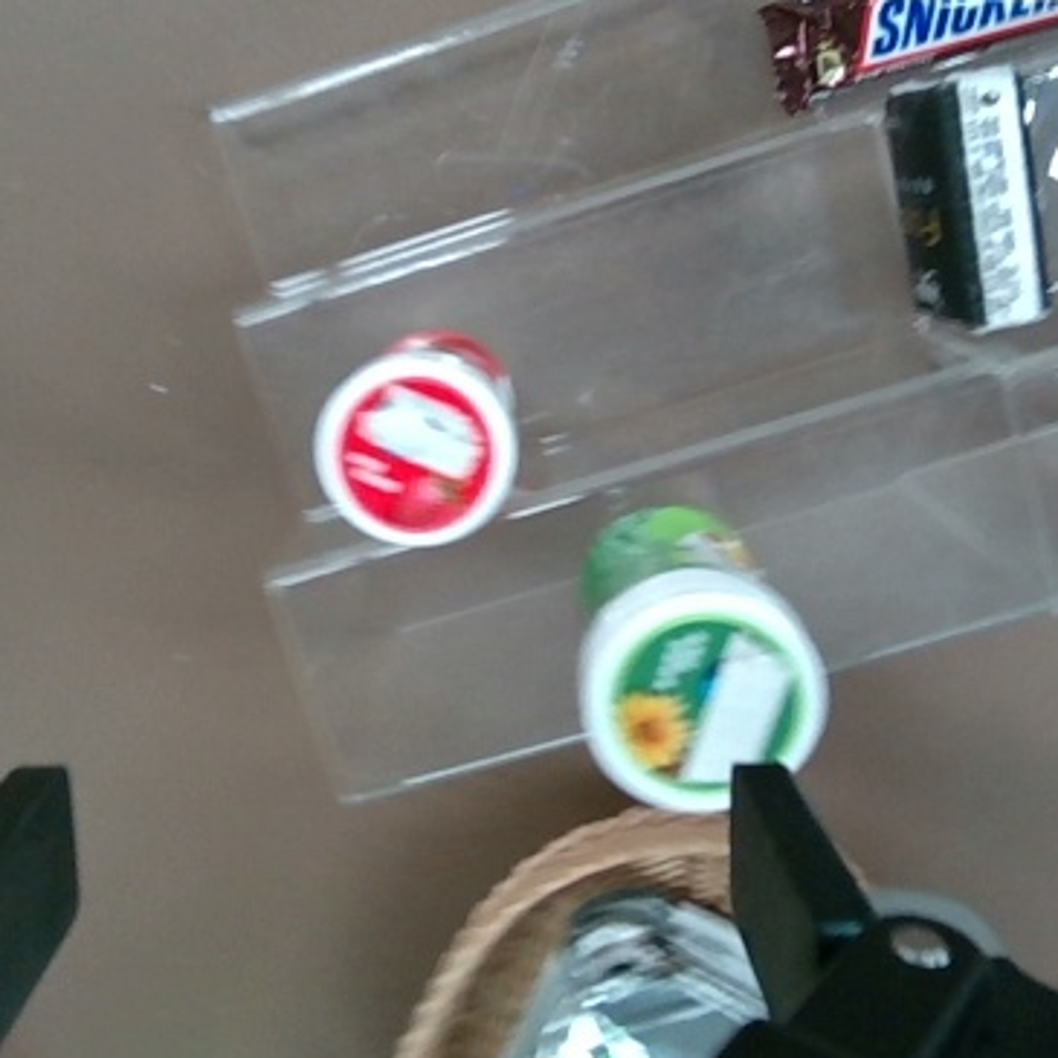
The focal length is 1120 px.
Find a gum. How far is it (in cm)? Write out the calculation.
Position in the image: (694, 662)
Edges: (578, 660), (821, 660)
Apparent size = 821 - 578 = 243 px
True size ≈ 5.6 cm
Distance from the camera = focal length · true size / apparent size = 1120 · 5.6 / 243 = 25.8 cm
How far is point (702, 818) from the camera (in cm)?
45.9
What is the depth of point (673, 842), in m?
0.445
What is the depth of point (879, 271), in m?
0.390
